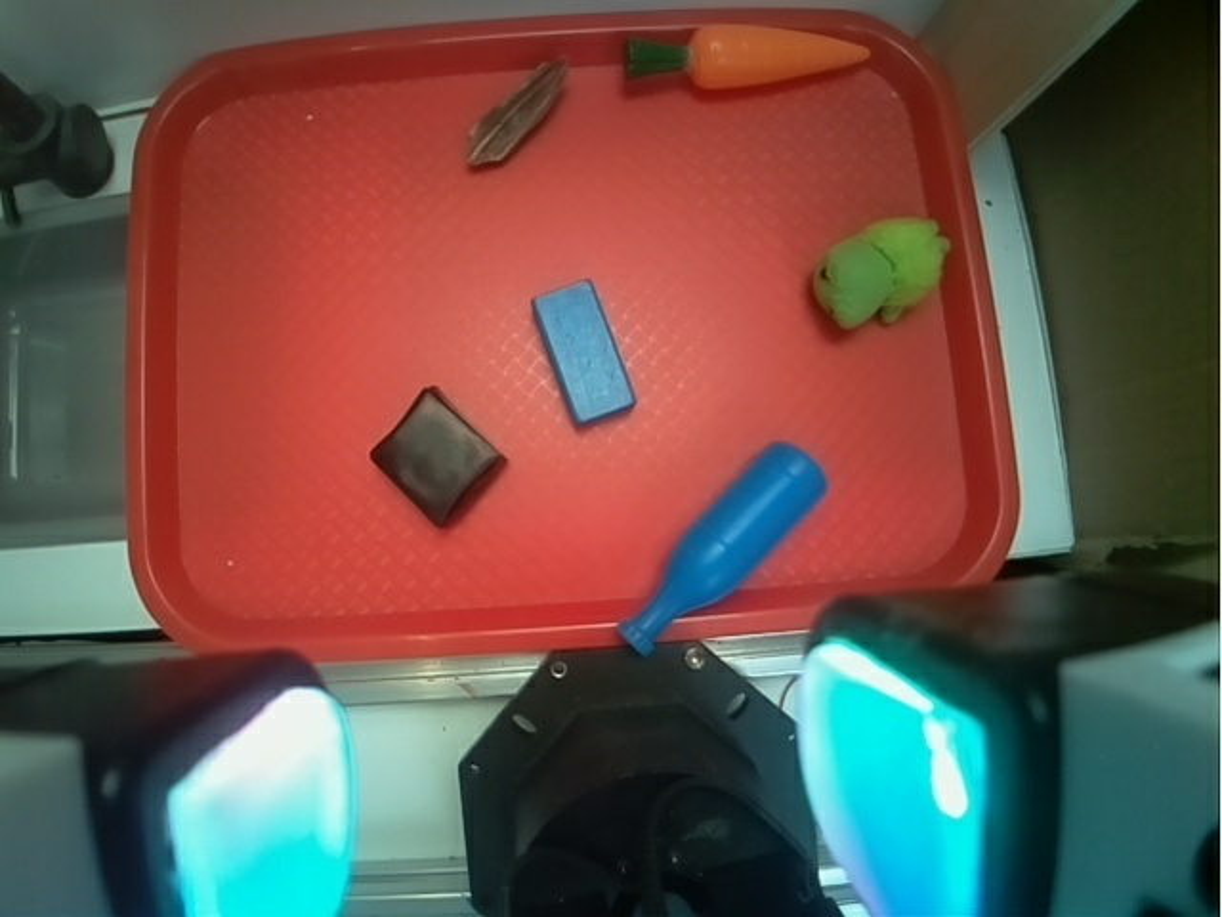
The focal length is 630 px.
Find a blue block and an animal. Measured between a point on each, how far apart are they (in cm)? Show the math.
Blue block: pixel (583, 350), depth: about 32.2 cm
Animal: pixel (879, 272), depth: about 31.2 cm
Offset in the image plane: about 15.5 cm
Depth offset = 32.2 - 31.2 = 1.0 cm
Straight-line distance = sqrt(offset in the image plane^2 + depth offset^2) = sqrt(15.5^2 + 1.0^2) = 15.5 cm
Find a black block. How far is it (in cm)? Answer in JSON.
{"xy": [438, 455], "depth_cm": 31.2}
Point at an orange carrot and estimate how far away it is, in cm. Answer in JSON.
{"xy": [764, 56], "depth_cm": 32.5}
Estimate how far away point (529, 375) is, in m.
0.331
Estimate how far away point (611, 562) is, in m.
0.322
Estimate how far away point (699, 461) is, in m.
0.328
